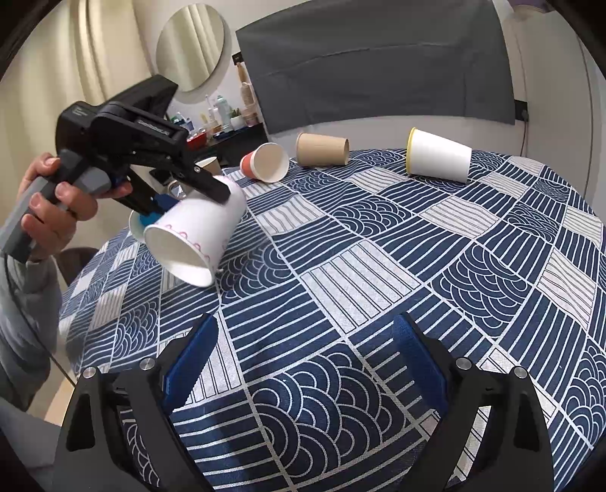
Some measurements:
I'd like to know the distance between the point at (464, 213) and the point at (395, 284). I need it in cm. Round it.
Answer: 14 cm
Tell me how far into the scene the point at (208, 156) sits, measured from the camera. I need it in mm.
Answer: 1002 mm
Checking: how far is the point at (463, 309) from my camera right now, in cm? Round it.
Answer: 14 cm
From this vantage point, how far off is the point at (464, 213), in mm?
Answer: 217 mm
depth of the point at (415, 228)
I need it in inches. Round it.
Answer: 9 in
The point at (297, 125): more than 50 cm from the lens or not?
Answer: yep
